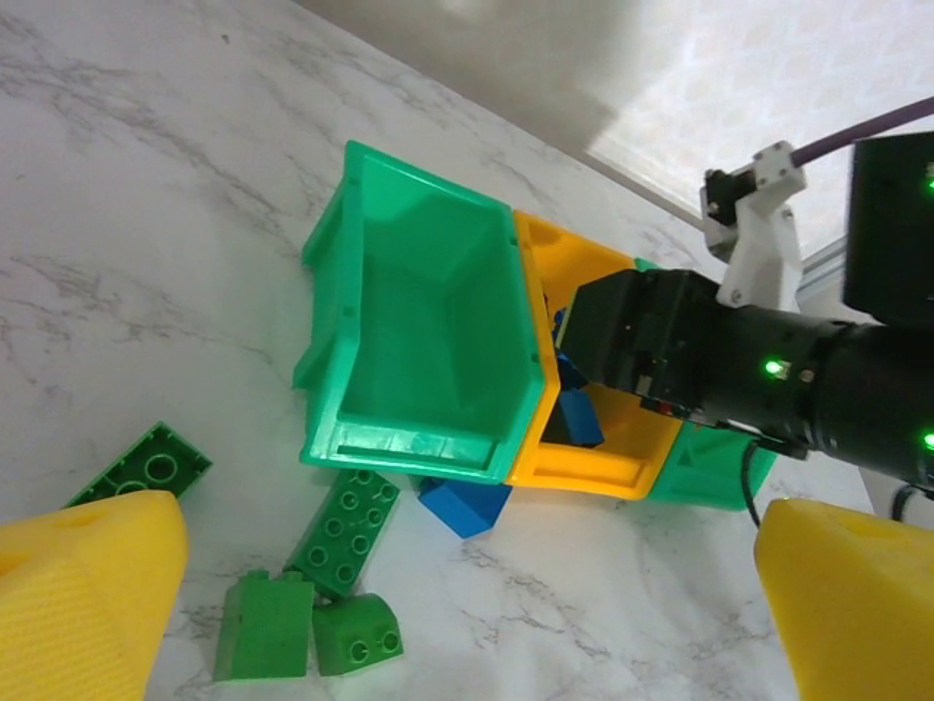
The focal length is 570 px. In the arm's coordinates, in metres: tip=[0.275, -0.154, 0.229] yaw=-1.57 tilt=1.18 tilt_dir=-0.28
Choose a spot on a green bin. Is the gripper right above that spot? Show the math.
Green bin: pixel (423, 335)
Where the gripper would land: (194, 641)
Gap right in the image ≈ 0.099 m
Gap up in the image ≈ 0.197 m
Image right, in the arm's axes = (cos(yaw), sin(yaw)) = (cos(-1.57), sin(-1.57)) = (0.001, -1.000)
Image up, in the arm's axes = (-sin(yaw), cos(yaw)) = (1.000, 0.001)
Move = gap right × image right + gap up × image up = 0.099 × (0.001, -1.000) + 0.197 × (1.000, 0.001) = (0.197, -0.099) m
New position = tip + move = (0.275, -0.154) + (0.197, -0.099) = (0.472, -0.253) m
Length of the move = √(0.197² + (-0.099)²) = 0.220 m
Lined up (within 0.02 m)? 0.220 ≥ 0.02, so no
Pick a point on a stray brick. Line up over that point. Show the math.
Stray brick: pixel (464, 506)
Where the gripper would land: (194, 641)
Gap right in the image ≈ 0.121 m
Gap up in the image ≈ 0.076 m
Image right, in the arm's axes = (cos(yaw), sin(yaw)) = (cos(-1.57), sin(-1.57)) = (0.001, -1.000)
Image up, in the arm's axes = (-sin(yaw), cos(yaw)) = (1.000, 0.001)
Move = gap right × image right + gap up × image up = 0.121 × (0.001, -1.000) + 0.076 × (1.000, 0.001) = (0.076, -0.121) m
New position = tip + move = (0.275, -0.154) + (0.076, -0.121) = (0.351, -0.275) m
Length of the move = √(0.076² + (-0.121)²) = 0.143 m
Lined up before moving (within 0.02 m)? 0.143 ≥ 0.02, so no
